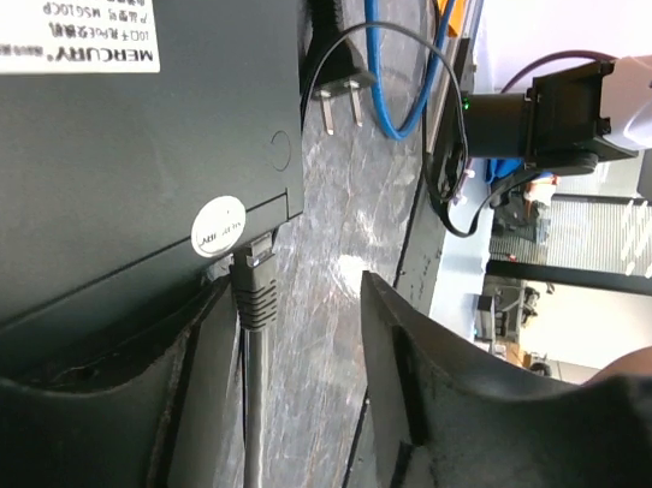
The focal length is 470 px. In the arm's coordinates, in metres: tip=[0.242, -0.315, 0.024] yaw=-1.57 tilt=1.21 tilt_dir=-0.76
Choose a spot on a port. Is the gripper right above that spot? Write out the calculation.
Port: at (260, 245)
Going straight down, the gripper lands at: (296, 283)
Gap right in the image ≈ -0.023 m
Gap up in the image ≈ 0.016 m
Image right, in the arm's axes = (cos(yaw), sin(yaw)) = (cos(-1.57), sin(-1.57)) = (0.001, -1.000)
Image up, in the arm's axes = (-sin(yaw), cos(yaw)) = (1.000, 0.001)
Move = gap right * image right + gap up * image up = -0.023 * (0.001, -1.000) + 0.016 * (1.000, 0.001) = (0.016, 0.023) m
Goal = tip + move = (0.242, -0.315) + (0.016, 0.023) = (0.258, -0.292) m
Distance to move = sqrt(0.016^2 + 0.023^2) = 0.028 m
Lined up (within 0.02 m)? 0.028 >= 0.02, so no
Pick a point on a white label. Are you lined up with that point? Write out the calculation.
White label: at (30, 0)
Going straight down, the gripper lands at: (296, 283)
Gap right in the image ≈ -0.086 m
Gap up in the image ≈ 0.061 m
Image right, in the arm's axes = (cos(yaw), sin(yaw)) = (cos(-1.57), sin(-1.57)) = (0.001, -1.000)
Image up, in the arm's axes = (-sin(yaw), cos(yaw)) = (1.000, 0.001)
Move = gap right * image right + gap up * image up = -0.086 * (0.001, -1.000) + 0.061 * (1.000, 0.001) = (0.061, 0.086) m
Goal = tip + move = (0.242, -0.315) + (0.061, 0.086) = (0.303, -0.229) m
Distance to move = sqrt(0.061^2 + 0.086^2) = 0.105 m
Lined up (within 0.02 m)? 0.105 >= 0.02, so no
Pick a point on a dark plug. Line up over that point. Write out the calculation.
Dark plug: at (255, 291)
Going straight down, the gripper lands at: (296, 283)
Gap right in the image ≈ -0.024 m
Gap up in the image ≈ 0.003 m
Image right, in the arm's axes = (cos(yaw), sin(yaw)) = (cos(-1.57), sin(-1.57)) = (0.001, -1.000)
Image up, in the arm's axes = (-sin(yaw), cos(yaw)) = (1.000, 0.001)
Move = gap right * image right + gap up * image up = -0.024 * (0.001, -1.000) + 0.003 * (1.000, 0.001) = (0.003, 0.024) m
Goal = tip + move = (0.242, -0.315) + (0.003, 0.024) = (0.245, -0.291) m
Distance to move = sqrt(0.003^2 + 0.024^2) = 0.024 m
Lined up already (within 0.02 m)? 0.024 >= 0.02, so no
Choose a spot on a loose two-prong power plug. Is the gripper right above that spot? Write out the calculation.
Loose two-prong power plug: at (333, 66)
Going straight down, the gripper lands at: (296, 283)
Gap right in the image ≈ 0.041 m
Gap up in the image ≈ 0.074 m
Image right, in the arm's axes = (cos(yaw), sin(yaw)) = (cos(-1.57), sin(-1.57)) = (0.001, -1.000)
Image up, in the arm's axes = (-sin(yaw), cos(yaw)) = (1.000, 0.001)
Move = gap right * image right + gap up * image up = 0.041 * (0.001, -1.000) + 0.074 * (1.000, 0.001) = (0.074, -0.041) m
Goal = tip + move = (0.242, -0.315) + (0.074, -0.041) = (0.316, -0.356) m
Distance to move = sqrt(0.074^2 + (-0.041)^2) = 0.085 m
Lined up (within 0.02 m)? 0.085 >= 0.02, so no
